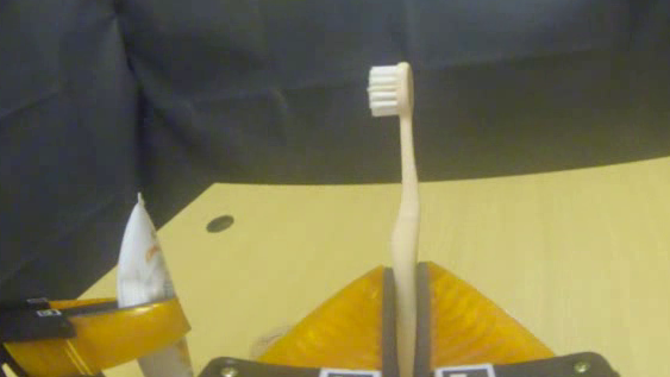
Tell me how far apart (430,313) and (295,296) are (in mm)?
357

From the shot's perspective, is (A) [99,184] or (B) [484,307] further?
(A) [99,184]

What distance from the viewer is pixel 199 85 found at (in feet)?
2.895

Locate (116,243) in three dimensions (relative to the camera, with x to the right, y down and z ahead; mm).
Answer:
(-714, 240, 1088)

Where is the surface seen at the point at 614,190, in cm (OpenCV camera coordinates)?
(36.0, 2.4, 40.6)

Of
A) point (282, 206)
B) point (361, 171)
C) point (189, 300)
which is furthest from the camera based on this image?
point (361, 171)

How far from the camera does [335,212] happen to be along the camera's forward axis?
23.28 inches

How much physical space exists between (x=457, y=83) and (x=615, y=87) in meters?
0.260

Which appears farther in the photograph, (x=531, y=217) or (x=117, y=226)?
(x=117, y=226)

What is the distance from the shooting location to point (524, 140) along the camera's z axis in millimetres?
563

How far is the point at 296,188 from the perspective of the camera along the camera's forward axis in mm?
689

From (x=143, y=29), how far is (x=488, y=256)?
1023mm

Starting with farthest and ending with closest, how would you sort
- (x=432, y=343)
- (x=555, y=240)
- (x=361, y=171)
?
1. (x=361, y=171)
2. (x=555, y=240)
3. (x=432, y=343)

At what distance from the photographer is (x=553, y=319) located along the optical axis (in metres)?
0.298

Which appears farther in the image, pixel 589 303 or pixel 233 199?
pixel 233 199

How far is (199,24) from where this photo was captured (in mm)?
790

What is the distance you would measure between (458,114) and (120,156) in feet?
2.964

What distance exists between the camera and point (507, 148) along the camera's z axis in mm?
585

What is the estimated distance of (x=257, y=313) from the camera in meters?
0.435

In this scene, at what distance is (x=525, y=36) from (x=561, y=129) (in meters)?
0.179

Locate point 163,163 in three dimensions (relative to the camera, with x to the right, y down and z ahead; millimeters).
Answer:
(-492, -56, 1018)

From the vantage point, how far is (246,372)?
83 millimetres

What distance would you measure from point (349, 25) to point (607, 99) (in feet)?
1.531
